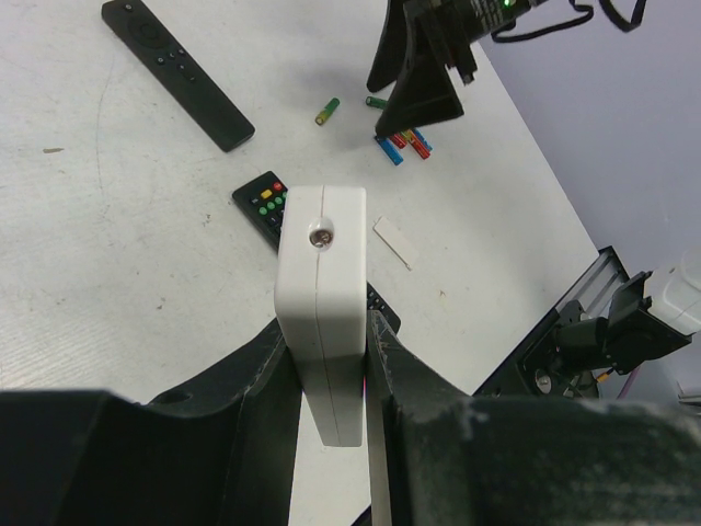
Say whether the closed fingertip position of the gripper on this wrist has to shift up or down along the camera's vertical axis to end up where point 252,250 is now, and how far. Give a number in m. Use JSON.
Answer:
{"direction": "up", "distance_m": 0.032}

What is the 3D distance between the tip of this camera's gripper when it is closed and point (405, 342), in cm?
28.8

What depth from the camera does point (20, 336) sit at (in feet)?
0.829

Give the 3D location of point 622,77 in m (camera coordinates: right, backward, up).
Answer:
(0.426, -0.660, 0.295)

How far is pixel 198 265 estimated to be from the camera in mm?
330

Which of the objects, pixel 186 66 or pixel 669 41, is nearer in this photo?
pixel 186 66

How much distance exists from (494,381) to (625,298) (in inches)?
7.00

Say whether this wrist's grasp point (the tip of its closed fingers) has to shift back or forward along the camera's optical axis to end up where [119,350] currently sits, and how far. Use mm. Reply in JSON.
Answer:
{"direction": "forward", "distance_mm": 131}

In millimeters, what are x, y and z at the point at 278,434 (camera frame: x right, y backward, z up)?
(-16, -96, -37)

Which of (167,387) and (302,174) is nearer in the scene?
(167,387)

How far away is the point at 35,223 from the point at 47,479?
31.0 centimetres

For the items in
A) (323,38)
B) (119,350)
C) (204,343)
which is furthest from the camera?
(323,38)

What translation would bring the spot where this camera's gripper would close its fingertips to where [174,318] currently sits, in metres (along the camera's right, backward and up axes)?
(-0.119, -0.158, -0.019)

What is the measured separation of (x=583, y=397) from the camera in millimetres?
552

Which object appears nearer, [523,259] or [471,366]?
[471,366]

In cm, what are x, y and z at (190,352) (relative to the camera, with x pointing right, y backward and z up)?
(-11.2, -30.5, -6.0)

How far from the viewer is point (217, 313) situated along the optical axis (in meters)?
0.326

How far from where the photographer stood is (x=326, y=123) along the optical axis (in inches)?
18.31

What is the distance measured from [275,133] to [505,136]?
0.434m

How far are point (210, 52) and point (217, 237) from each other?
192 mm

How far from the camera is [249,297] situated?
1.133 feet

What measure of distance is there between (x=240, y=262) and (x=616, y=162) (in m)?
0.661

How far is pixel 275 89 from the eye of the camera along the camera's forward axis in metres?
0.438

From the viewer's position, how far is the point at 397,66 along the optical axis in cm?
43.0

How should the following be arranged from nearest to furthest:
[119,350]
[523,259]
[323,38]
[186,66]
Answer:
1. [119,350]
2. [186,66]
3. [323,38]
4. [523,259]

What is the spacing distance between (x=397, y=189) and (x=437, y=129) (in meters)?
0.148

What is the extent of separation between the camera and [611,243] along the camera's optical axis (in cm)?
75.5
